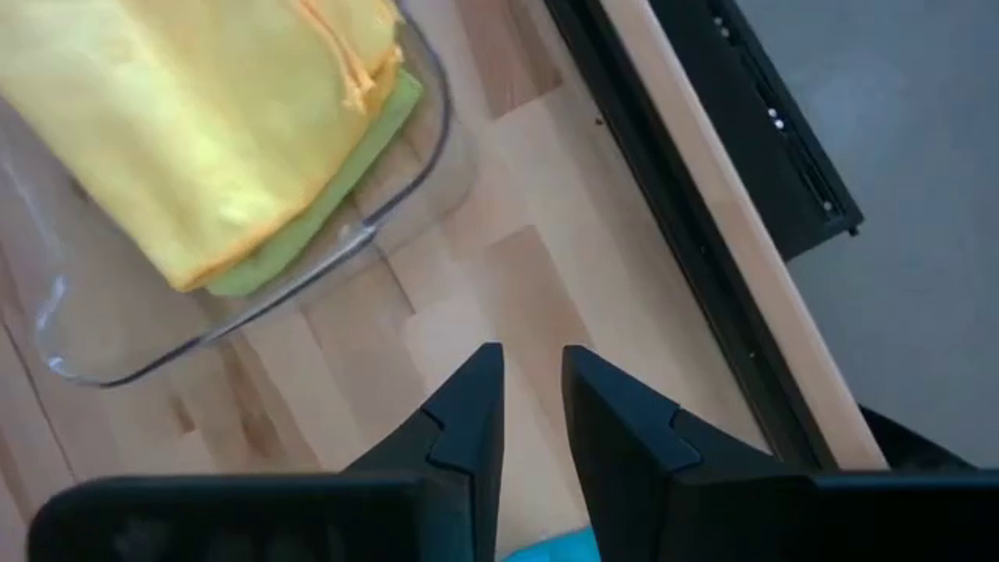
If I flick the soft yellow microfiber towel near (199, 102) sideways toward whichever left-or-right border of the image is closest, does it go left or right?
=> Left
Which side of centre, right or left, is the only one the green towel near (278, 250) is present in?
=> Left
